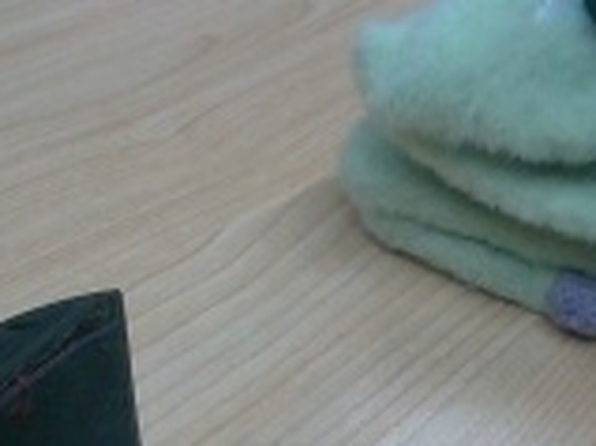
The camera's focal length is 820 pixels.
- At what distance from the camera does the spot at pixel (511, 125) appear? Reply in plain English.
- Maybe 155 mm.
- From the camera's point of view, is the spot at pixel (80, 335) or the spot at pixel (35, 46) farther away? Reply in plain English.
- Looks like the spot at pixel (35, 46).
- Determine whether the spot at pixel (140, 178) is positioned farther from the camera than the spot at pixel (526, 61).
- Yes
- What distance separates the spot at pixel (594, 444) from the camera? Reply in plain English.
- Approximately 145 mm.
